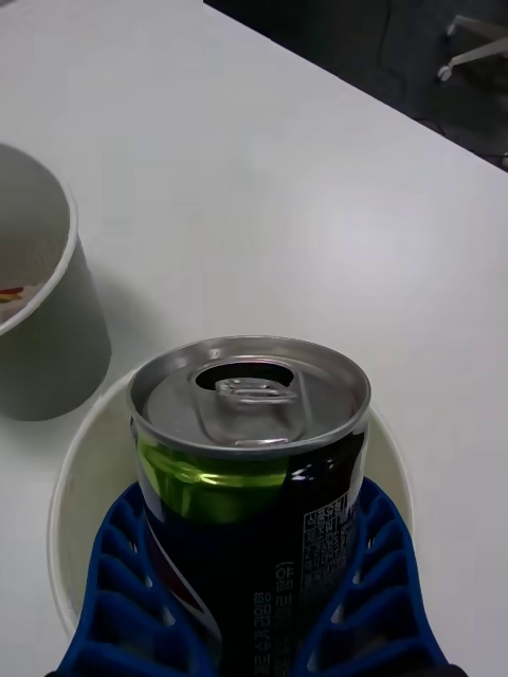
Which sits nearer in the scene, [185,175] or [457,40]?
[185,175]

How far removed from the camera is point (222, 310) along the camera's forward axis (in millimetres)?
549

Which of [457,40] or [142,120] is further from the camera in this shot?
[457,40]

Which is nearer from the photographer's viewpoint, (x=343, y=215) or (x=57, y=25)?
(x=343, y=215)

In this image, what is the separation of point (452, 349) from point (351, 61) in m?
2.376

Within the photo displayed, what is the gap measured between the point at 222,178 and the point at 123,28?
438mm

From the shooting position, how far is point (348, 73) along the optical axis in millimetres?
2248

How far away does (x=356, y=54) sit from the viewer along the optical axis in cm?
234.2

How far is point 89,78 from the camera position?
72.9 centimetres

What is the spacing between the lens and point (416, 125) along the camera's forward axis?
29.90 inches

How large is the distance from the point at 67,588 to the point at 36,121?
71.8 centimetres

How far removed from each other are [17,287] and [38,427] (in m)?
0.159

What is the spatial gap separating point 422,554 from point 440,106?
2.477 m

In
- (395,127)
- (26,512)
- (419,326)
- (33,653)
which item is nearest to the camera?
(33,653)

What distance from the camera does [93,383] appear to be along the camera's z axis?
46.8 centimetres

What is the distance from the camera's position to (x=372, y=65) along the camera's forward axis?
7.601 ft

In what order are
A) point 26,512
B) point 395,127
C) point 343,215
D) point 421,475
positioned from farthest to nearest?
1. point 395,127
2. point 343,215
3. point 421,475
4. point 26,512

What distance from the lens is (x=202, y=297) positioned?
0.555m

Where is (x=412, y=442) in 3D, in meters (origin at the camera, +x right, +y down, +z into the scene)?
(0.193, 0.120, 0.493)

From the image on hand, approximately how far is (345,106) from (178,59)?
1.075 feet

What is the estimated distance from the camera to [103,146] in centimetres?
66.1

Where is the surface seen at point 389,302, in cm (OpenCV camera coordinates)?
(19.5, -5.5, 57.8)

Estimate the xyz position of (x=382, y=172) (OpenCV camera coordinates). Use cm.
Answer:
(22.3, -28.3, 69.3)
